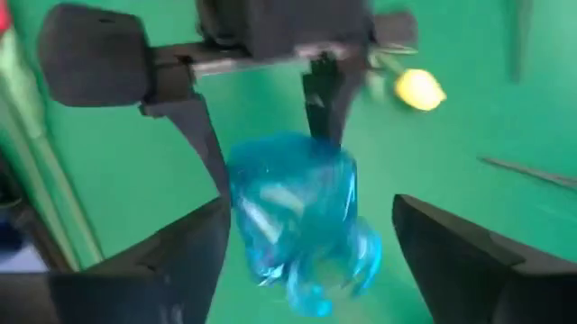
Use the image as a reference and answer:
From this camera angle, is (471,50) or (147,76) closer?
(147,76)

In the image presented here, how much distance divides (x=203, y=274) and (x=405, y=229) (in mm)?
67

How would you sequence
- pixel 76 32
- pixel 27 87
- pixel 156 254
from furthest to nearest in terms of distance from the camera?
pixel 27 87 → pixel 76 32 → pixel 156 254

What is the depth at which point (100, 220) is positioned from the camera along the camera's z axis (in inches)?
12.97

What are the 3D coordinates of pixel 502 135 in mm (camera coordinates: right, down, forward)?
(267, -30, 361)

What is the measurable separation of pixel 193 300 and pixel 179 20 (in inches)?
13.15

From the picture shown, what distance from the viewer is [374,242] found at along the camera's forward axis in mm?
213

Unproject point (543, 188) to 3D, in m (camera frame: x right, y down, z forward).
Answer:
(0.324, 0.037, 0.368)

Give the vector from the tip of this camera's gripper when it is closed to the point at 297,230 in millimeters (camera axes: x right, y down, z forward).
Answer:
(-4, 24, 65)

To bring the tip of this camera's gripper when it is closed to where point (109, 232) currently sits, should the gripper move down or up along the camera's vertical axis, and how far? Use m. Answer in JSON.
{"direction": "down", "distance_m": 0.065}

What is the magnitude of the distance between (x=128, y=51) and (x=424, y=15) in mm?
346

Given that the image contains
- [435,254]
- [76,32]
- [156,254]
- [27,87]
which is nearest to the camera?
[156,254]

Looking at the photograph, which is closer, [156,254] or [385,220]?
[156,254]

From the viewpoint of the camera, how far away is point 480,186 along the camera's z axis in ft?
1.186

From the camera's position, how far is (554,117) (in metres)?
0.364

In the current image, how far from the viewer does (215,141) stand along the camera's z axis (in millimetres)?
165

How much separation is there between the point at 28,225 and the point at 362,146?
0.389 m

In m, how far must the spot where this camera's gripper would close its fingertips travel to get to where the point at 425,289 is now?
0.043

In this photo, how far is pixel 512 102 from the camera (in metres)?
0.360

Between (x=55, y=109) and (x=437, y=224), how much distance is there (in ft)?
1.279

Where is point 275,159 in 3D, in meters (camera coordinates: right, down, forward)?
(-0.007, 0.000, 0.178)

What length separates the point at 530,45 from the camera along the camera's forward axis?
35.8 cm

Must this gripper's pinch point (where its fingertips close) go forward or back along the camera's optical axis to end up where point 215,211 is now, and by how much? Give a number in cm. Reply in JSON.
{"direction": "back", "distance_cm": 2.0}

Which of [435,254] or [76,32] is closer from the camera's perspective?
[435,254]

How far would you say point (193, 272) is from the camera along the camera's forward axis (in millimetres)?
71

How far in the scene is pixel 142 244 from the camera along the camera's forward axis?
66mm

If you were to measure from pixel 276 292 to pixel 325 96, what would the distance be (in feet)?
0.839
